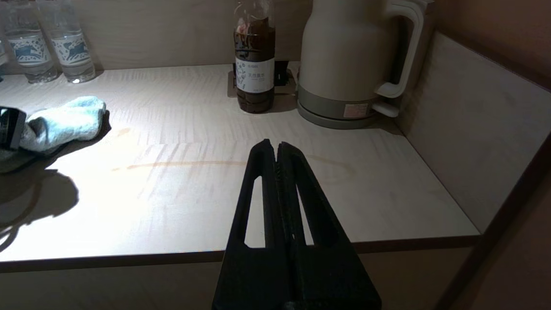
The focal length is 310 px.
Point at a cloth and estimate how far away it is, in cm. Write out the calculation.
Location: (60, 125)
Opposite edges: (35, 112), (52, 153)
Size in pixels = sqrt((52 - 35)^2 + (153 - 112)^2) = 44 px
Real size ≈ 6.2 cm
Depth = focal length * real size / size in pixels = 310 * 6.2 / 44 = 43.7 cm
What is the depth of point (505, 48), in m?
0.315
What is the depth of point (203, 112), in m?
0.558
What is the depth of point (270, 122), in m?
0.524
